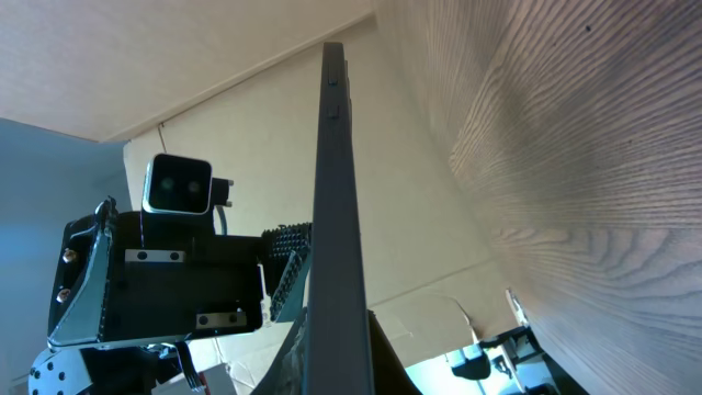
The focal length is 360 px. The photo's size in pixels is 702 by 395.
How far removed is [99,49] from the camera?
1.971ft

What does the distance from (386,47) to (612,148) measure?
26.75 inches

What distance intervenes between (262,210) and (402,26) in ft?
1.634

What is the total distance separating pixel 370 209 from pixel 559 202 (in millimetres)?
523

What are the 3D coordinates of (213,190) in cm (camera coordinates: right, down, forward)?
(-10.3, -0.4, 27.2)

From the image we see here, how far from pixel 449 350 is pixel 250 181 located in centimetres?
58.5

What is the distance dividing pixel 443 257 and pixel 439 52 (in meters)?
0.464

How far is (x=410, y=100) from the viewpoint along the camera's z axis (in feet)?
2.618

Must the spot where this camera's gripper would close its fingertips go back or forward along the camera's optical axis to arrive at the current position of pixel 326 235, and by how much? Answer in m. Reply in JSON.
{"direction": "back", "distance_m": 0.019}

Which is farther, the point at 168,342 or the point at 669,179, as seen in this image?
the point at 168,342

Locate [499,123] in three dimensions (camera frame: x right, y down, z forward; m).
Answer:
(0.152, -0.073, 0.356)

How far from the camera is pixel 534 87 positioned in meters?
0.257

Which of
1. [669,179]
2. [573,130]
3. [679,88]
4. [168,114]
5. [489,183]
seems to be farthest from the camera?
[168,114]

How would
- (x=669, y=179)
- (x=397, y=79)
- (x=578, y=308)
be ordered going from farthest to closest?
1. (x=397, y=79)
2. (x=578, y=308)
3. (x=669, y=179)

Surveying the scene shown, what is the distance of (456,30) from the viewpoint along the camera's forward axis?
0.354m

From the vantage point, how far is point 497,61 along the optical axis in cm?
29.8

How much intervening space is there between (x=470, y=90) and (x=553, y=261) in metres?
0.211

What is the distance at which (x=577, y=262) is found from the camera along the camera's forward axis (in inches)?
12.87

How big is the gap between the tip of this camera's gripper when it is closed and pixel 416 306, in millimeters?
734

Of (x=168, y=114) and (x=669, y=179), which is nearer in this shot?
(x=669, y=179)

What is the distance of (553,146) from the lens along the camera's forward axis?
0.270 metres

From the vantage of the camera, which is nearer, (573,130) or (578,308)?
(573,130)

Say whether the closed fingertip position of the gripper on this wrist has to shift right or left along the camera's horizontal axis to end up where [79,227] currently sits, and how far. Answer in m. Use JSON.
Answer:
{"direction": "left", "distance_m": 0.138}

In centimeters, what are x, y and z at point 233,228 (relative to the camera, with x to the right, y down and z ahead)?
(-27.7, 7.9, 85.7)

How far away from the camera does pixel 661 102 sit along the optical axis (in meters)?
0.157

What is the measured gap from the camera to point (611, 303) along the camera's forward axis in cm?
29.8

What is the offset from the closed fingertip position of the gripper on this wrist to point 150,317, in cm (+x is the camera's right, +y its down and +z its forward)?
(-11.7, 3.8, 11.6)
